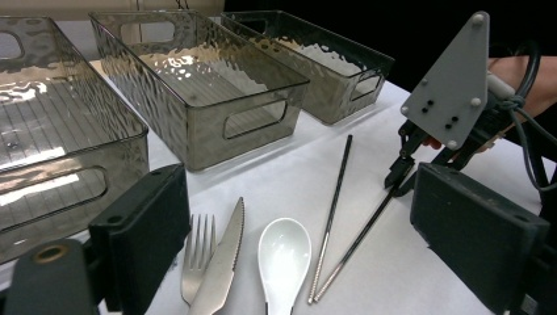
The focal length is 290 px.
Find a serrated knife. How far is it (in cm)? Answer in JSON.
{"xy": [209, 299], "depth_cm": 19.3}
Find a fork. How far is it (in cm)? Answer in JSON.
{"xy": [197, 252], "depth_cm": 22.2}
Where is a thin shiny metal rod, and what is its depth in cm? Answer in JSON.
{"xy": [348, 141], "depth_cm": 37.7}
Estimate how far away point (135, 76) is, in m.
0.307
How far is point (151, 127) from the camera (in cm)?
32.2
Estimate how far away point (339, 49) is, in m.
0.511
